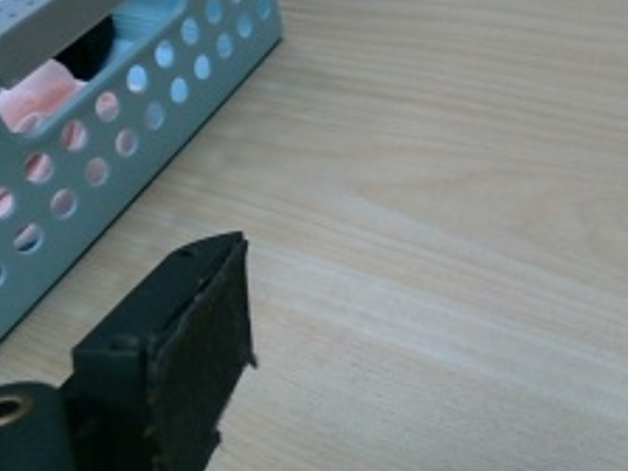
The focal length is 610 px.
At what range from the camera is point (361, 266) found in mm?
193

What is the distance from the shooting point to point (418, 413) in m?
0.158

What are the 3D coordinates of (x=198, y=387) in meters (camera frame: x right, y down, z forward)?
(-0.014, 0.019, 0.080)

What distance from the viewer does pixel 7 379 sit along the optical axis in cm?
19.2

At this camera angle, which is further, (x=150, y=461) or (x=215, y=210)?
(x=215, y=210)

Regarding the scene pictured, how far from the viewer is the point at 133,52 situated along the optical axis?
209mm

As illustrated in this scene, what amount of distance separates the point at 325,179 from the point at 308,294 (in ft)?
0.163

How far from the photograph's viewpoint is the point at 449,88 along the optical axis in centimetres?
24.2

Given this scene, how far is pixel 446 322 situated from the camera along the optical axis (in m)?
0.173

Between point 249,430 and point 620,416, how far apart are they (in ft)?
0.315

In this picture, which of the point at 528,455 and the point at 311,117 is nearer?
the point at 528,455

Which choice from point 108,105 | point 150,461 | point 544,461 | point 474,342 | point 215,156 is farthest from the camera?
point 215,156

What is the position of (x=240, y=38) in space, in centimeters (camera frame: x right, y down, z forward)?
(-2.9, -8.1, 25.6)

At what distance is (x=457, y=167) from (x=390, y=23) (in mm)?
102

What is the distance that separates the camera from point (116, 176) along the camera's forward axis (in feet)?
0.719

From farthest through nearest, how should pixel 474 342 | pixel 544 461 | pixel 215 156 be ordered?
pixel 215 156 > pixel 474 342 > pixel 544 461

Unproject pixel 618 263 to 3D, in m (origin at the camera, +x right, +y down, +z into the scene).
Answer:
(0.092, 0.009, 0.174)

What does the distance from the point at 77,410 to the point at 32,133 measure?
0.135 metres

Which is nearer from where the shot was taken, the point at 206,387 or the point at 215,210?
the point at 206,387

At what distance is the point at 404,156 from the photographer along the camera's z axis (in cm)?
22.2

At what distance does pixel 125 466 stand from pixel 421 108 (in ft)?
0.633

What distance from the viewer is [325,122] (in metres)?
0.243

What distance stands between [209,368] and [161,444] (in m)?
0.014
